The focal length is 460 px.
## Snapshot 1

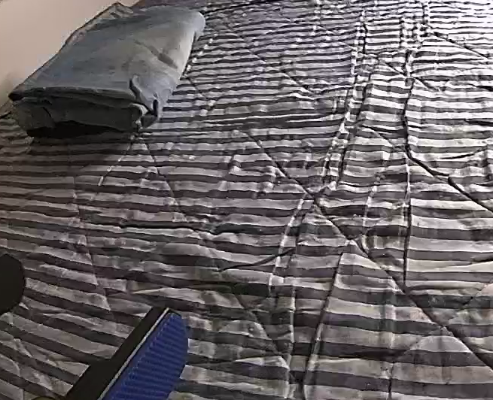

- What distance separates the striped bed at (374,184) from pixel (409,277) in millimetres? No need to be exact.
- 111 mm
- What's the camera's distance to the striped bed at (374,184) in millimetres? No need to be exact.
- 405 mm
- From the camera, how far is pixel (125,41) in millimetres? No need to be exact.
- 682 mm
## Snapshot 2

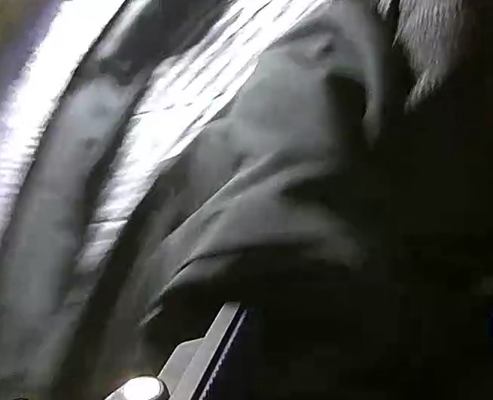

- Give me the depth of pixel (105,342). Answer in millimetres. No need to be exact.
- 335 mm
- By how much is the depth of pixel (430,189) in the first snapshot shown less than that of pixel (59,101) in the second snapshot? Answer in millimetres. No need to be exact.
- 190 mm
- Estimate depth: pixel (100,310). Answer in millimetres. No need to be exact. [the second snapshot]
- 351 mm
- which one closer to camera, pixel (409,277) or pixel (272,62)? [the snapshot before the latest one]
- Pixel (409,277)
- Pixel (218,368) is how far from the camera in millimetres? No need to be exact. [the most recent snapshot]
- 91 mm
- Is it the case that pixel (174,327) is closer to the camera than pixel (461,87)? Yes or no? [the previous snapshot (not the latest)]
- Yes
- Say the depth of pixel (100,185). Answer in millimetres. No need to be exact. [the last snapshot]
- 428 mm
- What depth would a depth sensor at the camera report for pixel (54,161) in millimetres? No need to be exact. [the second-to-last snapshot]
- 618 mm
